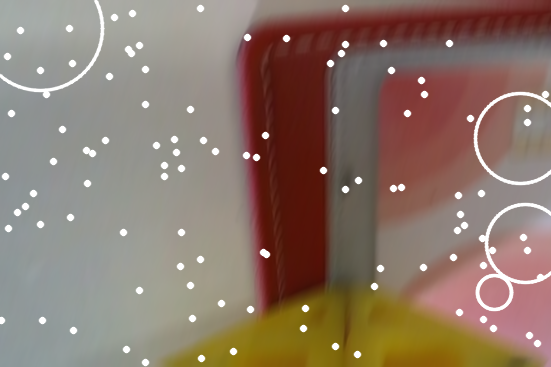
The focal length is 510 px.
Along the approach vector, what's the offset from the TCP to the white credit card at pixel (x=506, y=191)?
1.0 cm.

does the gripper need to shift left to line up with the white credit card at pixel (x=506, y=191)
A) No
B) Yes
A

